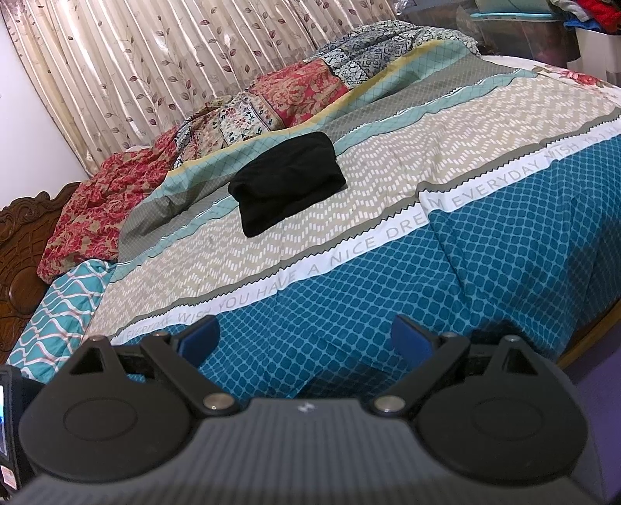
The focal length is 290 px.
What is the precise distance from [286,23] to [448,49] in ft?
2.76

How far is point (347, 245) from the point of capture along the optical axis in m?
0.35

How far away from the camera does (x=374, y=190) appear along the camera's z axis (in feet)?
1.33

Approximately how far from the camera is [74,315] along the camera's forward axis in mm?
628

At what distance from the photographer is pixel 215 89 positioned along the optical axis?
1210mm

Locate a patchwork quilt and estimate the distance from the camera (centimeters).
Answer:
(310, 85), 73.9 centimeters

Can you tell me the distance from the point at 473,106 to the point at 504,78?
15.6 centimetres

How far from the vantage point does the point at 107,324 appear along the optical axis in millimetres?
567

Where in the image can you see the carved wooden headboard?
[19,241]

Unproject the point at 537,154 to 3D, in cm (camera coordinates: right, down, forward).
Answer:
(29.7, -12.1, 26.5)

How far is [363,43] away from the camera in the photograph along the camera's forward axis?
747 millimetres

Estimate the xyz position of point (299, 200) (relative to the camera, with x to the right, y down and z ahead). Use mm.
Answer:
(-9, -82, 483)

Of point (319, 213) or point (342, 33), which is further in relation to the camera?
point (342, 33)

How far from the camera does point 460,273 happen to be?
0.23 meters

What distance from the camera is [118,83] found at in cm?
109.1

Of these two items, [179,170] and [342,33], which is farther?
[342,33]

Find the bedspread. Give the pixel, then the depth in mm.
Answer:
(427,264), 266 mm

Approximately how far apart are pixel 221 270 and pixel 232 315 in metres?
0.12

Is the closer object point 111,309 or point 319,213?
point 319,213

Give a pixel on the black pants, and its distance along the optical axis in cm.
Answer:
(288, 181), 48.1 cm

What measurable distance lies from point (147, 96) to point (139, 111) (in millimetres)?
88
